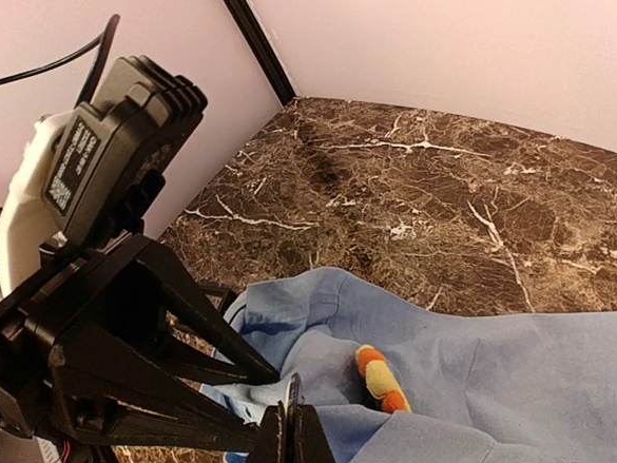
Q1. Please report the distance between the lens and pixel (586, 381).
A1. 9 inches

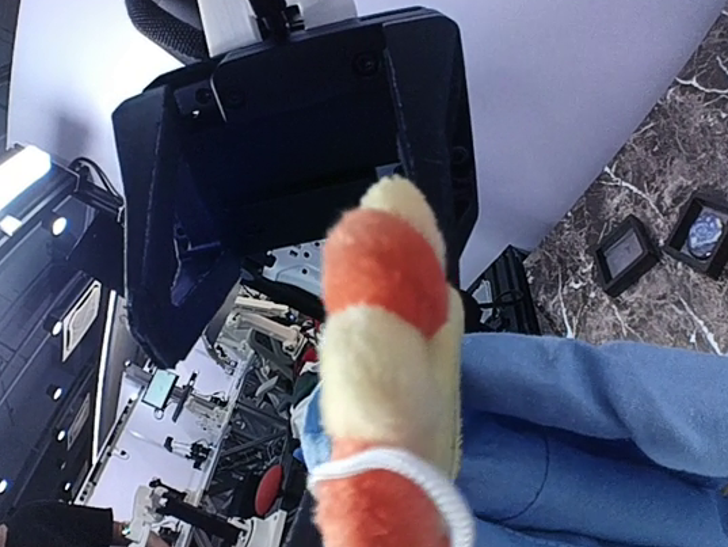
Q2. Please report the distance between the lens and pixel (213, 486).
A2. 134 inches

